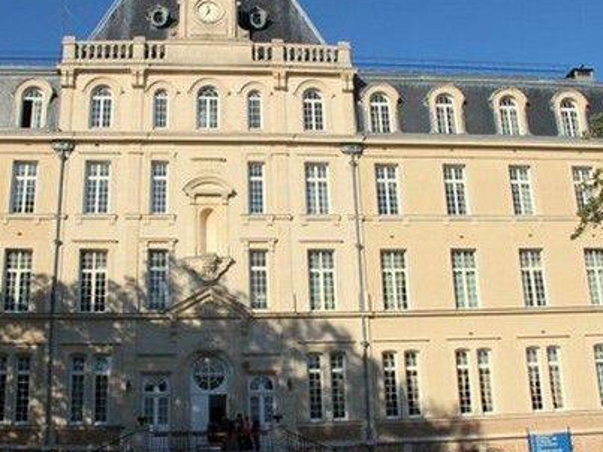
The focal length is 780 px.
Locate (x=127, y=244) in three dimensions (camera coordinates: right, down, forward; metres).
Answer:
(-6.86, 0.74, 30.61)

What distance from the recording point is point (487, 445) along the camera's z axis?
3097 cm

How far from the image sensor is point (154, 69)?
3246 cm

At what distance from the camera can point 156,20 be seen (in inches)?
1349

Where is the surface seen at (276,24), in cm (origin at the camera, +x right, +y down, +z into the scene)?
(-116, -918, 3549)

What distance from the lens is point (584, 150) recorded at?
3543 cm

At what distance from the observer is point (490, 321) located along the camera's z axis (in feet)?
106

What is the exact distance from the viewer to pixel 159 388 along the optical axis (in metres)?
29.6

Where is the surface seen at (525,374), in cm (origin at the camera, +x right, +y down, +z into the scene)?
(909, 604, 3212)

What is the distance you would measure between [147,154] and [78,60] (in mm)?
5019

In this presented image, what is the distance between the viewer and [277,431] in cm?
2723

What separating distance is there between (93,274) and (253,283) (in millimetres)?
6345

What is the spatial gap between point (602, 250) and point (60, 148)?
2347 centimetres

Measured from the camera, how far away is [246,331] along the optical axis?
98.9 feet

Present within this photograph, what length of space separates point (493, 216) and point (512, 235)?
1.15m

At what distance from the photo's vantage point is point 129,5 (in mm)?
35111

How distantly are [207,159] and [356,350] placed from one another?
983cm

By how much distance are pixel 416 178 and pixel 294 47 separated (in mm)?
7760
